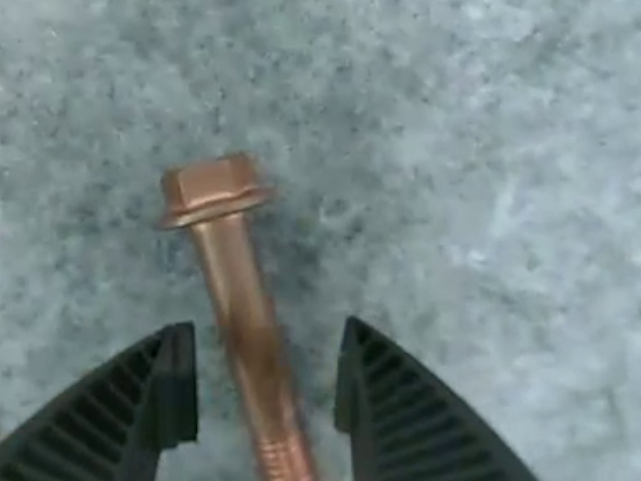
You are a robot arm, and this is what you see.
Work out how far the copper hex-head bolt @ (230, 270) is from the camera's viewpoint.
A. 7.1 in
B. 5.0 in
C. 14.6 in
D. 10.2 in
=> B.
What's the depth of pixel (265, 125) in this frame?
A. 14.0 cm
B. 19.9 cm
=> A.
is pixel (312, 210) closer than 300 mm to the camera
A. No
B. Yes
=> B.
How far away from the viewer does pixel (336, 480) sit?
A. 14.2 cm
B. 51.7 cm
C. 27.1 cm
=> A.
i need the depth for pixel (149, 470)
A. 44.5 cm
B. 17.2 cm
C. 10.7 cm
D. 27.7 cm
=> C.
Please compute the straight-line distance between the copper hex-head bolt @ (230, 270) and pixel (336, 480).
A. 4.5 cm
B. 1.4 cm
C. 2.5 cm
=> A.
